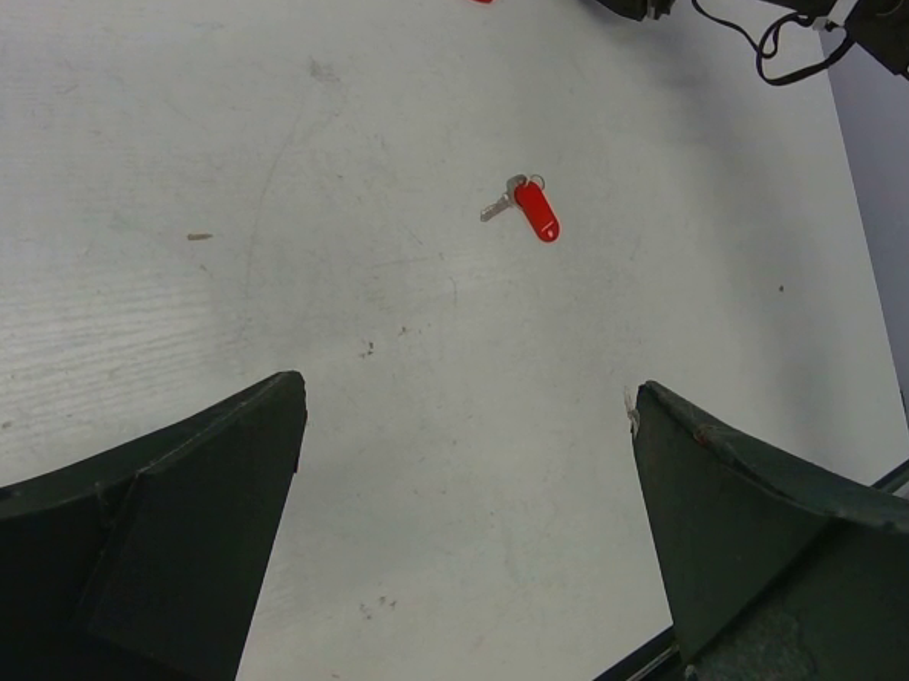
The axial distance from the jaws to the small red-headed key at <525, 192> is 27 centimeters.
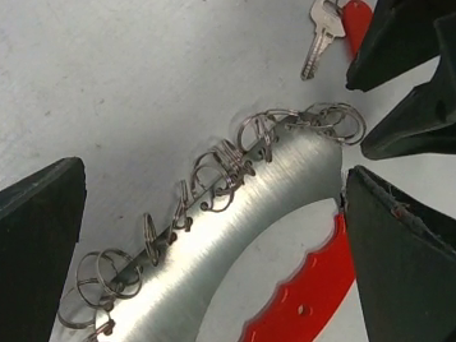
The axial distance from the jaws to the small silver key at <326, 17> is 14 centimeters.
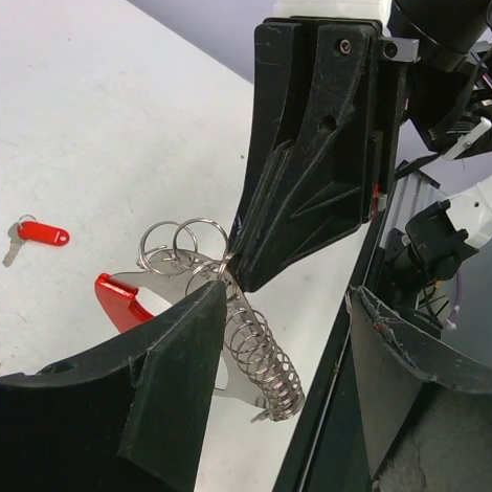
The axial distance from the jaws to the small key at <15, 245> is 18 centimeters.
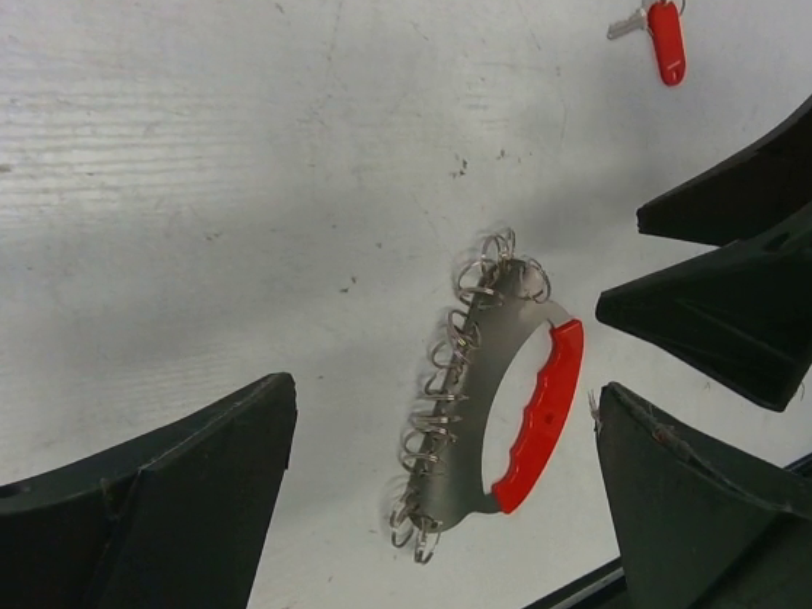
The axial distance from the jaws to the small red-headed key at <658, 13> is 27 centimeters.
